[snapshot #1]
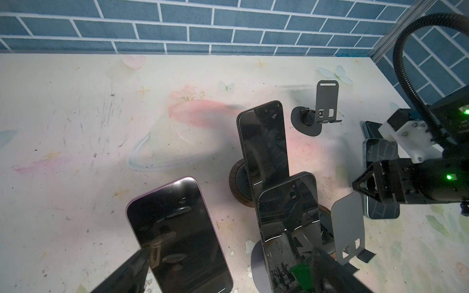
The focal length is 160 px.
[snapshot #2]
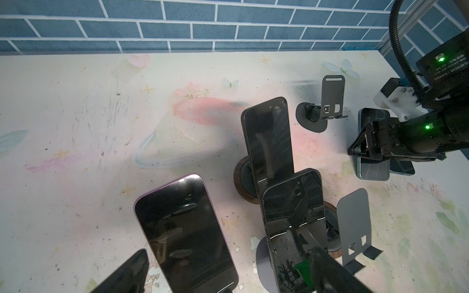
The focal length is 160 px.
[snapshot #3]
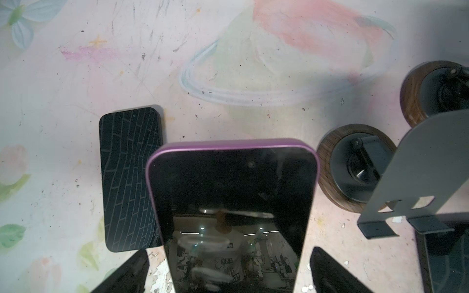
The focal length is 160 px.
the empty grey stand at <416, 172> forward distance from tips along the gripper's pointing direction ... 1.5 in
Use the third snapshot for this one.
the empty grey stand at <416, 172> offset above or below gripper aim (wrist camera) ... up: 1.1 in
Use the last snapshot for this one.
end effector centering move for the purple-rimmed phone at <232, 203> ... right: 0.1 in, up: 1.6 in
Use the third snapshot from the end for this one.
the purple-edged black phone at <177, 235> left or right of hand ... left
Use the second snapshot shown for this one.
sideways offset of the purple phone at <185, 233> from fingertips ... left: 1.7 in
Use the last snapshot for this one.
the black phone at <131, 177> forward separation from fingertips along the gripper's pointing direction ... 4.0 in
